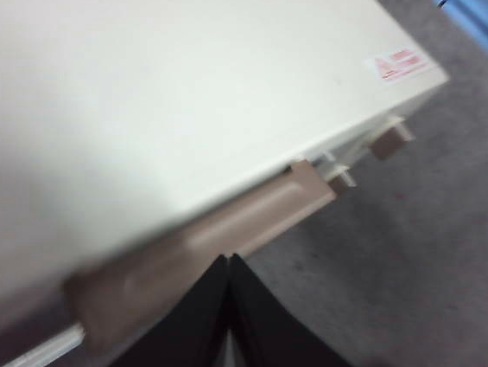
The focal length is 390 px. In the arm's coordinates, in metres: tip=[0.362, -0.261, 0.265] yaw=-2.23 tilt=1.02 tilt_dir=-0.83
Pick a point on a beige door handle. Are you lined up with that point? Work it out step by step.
Beige door handle: pixel (205, 243)
Going straight down, the gripper lands at: (214, 291)
Gap right in the image ≈ 0.000 m
Gap up in the image ≈ 0.026 m
Image right, in the arm's axes = (cos(yaw), sin(yaw)) = (cos(-2.23), sin(-2.23)) = (-0.612, -0.790)
Image up, in the arm's axes = (-sin(yaw), cos(yaw)) = (0.790, -0.612)
Move = gap right · image right + gap up · image up = 0.000 · (-0.612, -0.790) + 0.026 · (0.790, -0.612) = (0.021, -0.016) m
Target = tip + move = (0.362, -0.261) + (0.021, -0.016) = (0.383, -0.277) m
Distance to move = √(0.021² + (-0.016)²) = 0.026 m
Lined up (within 0.02 m)? 0.026 ≥ 0.02, so no
